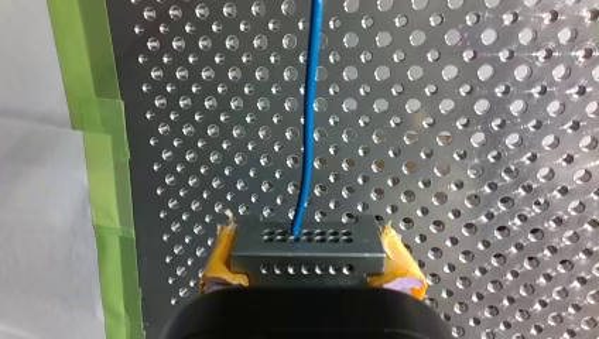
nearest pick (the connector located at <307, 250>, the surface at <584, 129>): the connector located at <307, 250>
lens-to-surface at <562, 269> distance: 0.277 m
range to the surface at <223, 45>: 0.288 m
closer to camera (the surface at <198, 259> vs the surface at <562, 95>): the surface at <562, 95>
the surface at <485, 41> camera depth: 0.247 m
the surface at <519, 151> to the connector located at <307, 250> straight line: 0.201 m
